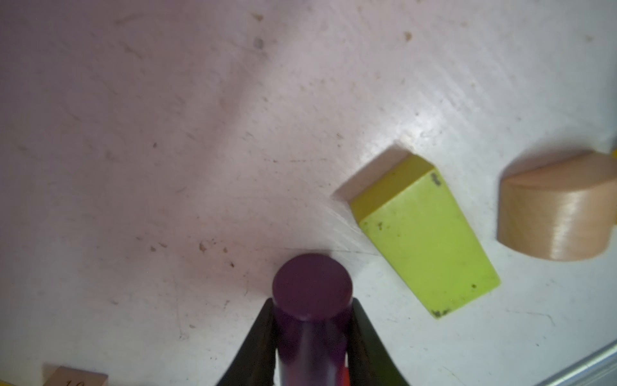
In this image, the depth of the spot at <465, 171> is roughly 3.2 inches.
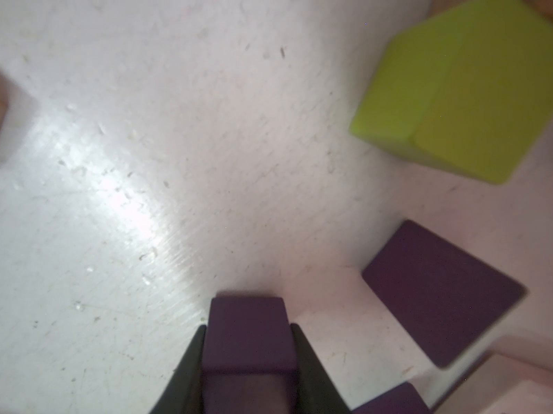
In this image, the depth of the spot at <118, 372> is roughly 4.2 inches.
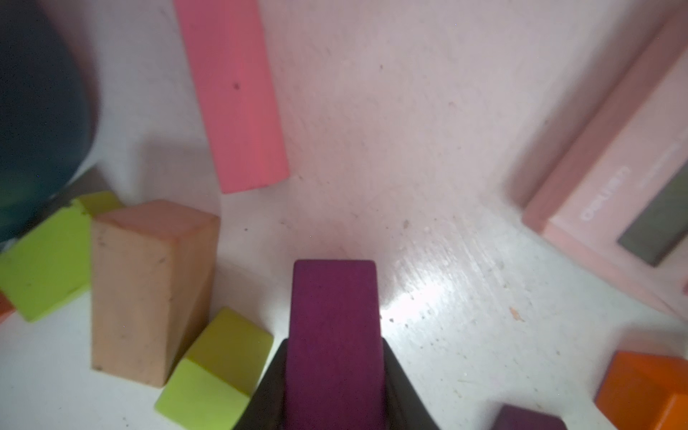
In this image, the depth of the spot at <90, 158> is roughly 4.0 inches.
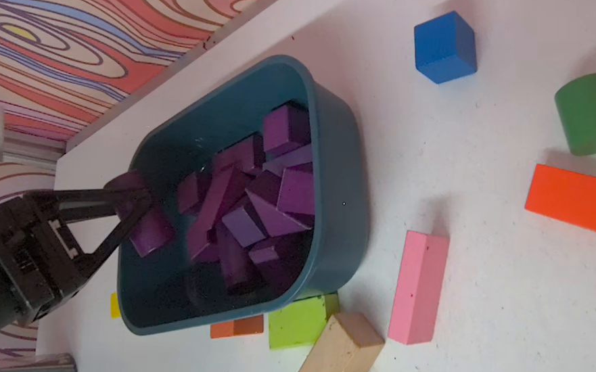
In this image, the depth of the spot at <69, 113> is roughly 29.8 inches.
